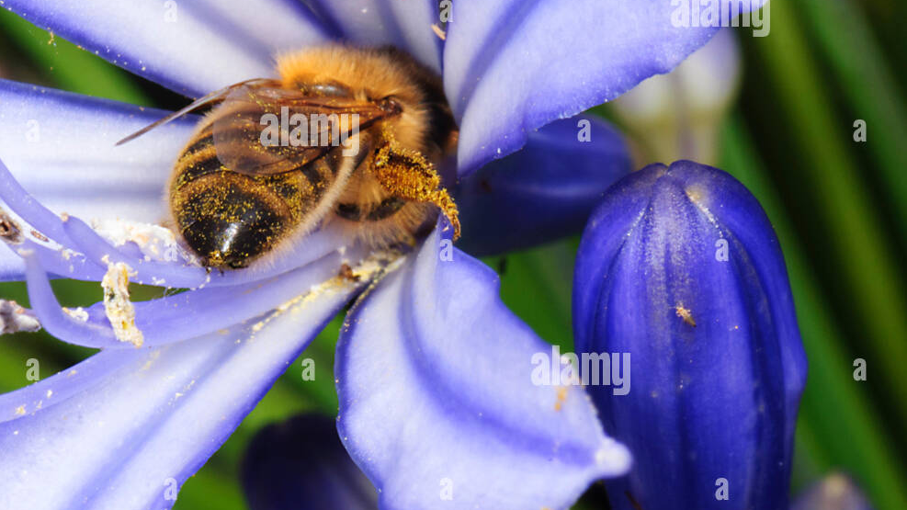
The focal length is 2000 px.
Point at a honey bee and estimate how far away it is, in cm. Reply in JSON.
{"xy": [314, 154], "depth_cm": 7.9}
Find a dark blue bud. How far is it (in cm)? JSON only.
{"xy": [695, 369], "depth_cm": 7.9}
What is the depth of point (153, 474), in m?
0.082
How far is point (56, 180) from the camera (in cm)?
8.9
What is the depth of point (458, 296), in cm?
7.7
